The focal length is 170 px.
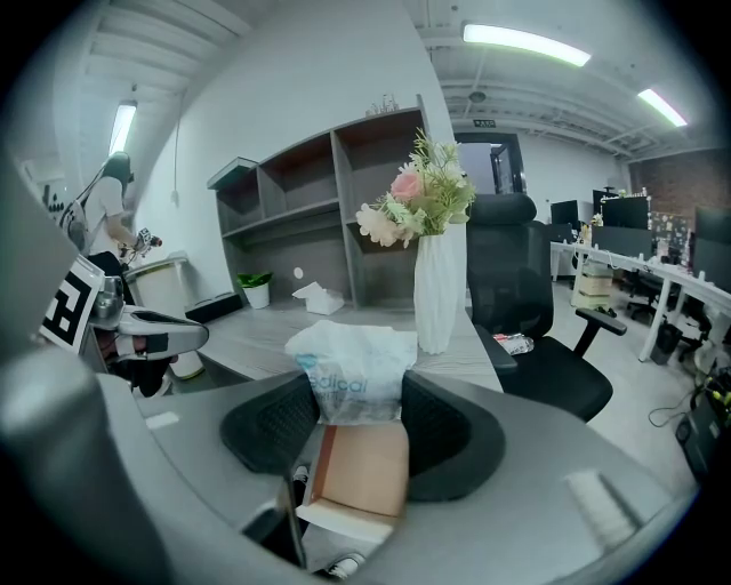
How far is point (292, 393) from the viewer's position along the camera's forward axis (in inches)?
2.66

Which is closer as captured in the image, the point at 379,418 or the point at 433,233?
the point at 379,418

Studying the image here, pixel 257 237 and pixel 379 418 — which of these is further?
pixel 257 237

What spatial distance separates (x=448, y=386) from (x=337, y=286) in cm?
61.9

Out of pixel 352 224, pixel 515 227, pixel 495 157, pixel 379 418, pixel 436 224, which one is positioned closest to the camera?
pixel 379 418

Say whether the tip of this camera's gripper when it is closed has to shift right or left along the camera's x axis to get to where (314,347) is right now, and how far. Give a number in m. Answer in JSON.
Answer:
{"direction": "left", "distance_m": 0.019}

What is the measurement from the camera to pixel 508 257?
0.638 m

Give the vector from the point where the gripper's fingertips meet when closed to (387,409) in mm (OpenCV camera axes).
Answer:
(21, 17, -20)

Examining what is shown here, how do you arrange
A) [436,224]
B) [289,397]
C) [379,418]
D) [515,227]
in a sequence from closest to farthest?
[289,397] → [379,418] → [436,224] → [515,227]

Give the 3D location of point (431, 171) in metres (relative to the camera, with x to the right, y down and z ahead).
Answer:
(0.079, -0.135, 0.173)

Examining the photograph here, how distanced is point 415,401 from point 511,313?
87.1cm

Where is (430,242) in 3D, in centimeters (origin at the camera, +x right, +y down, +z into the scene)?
(10.0, -6.7, 24.6)

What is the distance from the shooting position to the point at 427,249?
0.822 ft

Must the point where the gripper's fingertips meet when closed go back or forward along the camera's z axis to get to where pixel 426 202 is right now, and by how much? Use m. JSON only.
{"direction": "forward", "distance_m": 0.087}

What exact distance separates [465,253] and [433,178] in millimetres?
393

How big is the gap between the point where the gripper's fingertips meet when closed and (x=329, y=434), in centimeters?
28.7

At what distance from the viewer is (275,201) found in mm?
578

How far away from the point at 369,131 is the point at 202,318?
0.875 meters

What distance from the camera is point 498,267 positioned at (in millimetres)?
659

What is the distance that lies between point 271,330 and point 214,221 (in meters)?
0.882

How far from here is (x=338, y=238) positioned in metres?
0.606

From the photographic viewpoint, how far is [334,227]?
600 millimetres

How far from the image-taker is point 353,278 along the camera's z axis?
500 mm

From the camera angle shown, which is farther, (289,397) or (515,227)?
(515,227)

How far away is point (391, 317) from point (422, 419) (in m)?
0.399

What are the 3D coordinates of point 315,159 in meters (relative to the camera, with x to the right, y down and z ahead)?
(-0.169, -0.456, 0.524)

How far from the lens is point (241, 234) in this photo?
26.34 inches
